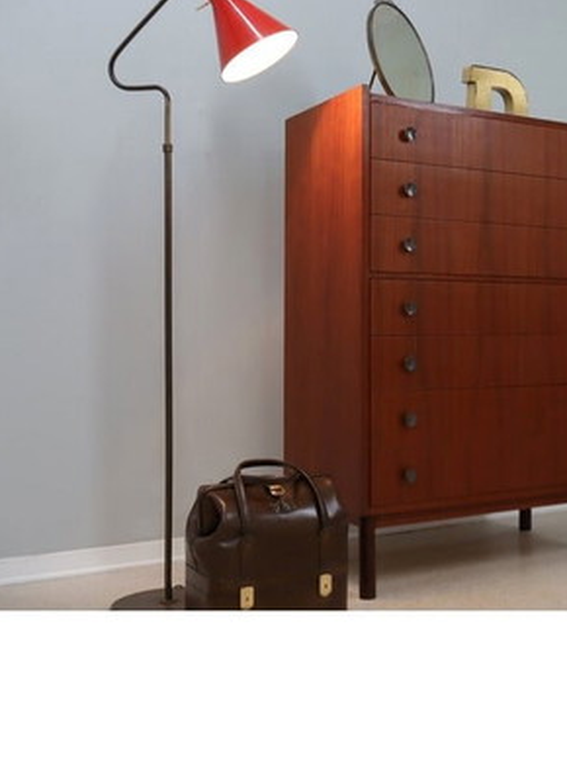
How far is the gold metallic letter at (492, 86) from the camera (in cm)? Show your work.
Edges: (463, 84), (527, 93)
Actual span ≈ 20.1 cm
Span in pixels = √((527 - 463)² + (93 - 84)²) = 65 px
Focal length ≈ 1050 px
Distance from the camera = focal length × actual span / span in pixels = 1050 × 20.1 / 65 = 324.7 cm
